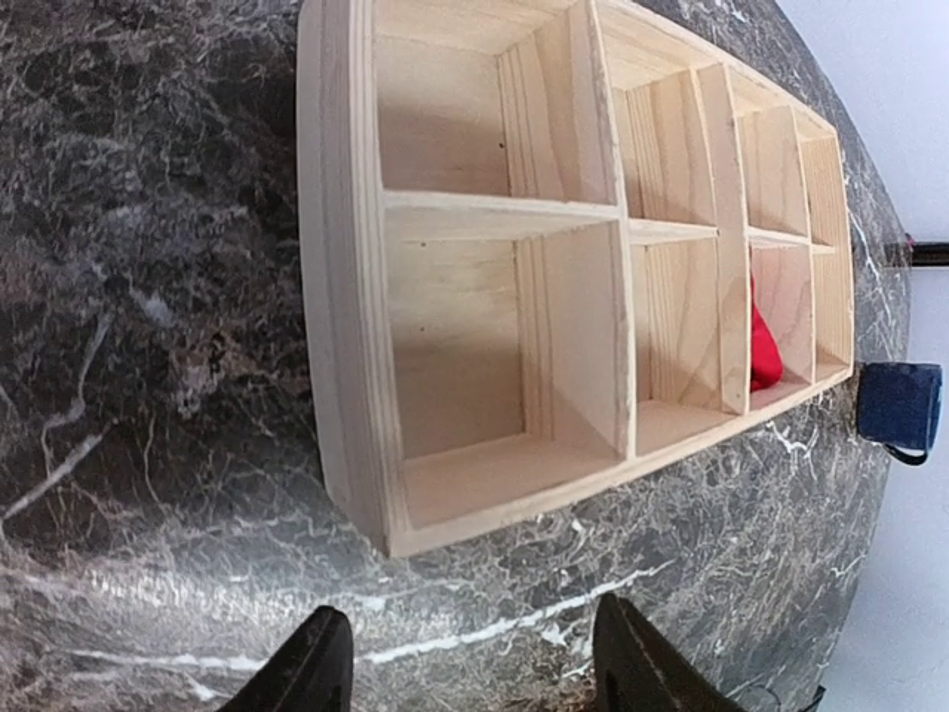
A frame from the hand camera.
Q1. Taking the camera as the origin, where is the red fabric sock? Express it as x, y, z in cm along x right, y down, z forward.
A1. (14.5, -0.1, 21.3)

